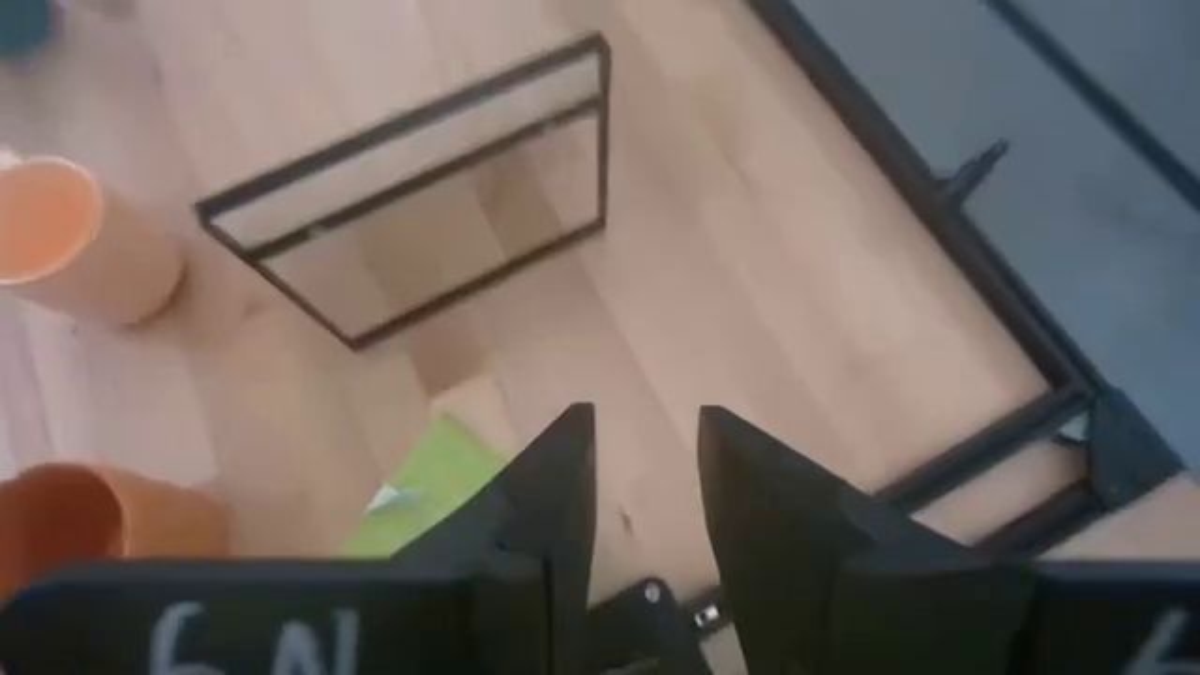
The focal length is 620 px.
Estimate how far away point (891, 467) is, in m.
0.404
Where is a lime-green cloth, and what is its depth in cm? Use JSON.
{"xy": [452, 465], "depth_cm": 39.2}
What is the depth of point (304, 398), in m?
0.415
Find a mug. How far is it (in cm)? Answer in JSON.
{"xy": [89, 259], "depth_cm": 36.1}
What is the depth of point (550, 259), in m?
0.449
